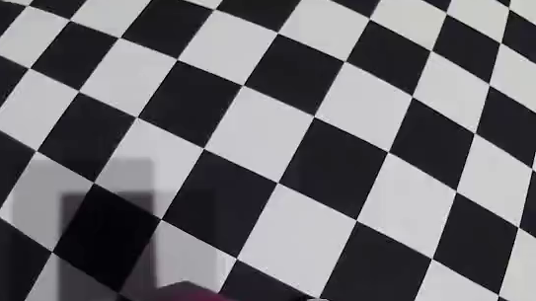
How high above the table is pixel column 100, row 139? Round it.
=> It's 0 centimetres up.
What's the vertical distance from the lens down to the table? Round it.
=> It's 12 centimetres up.
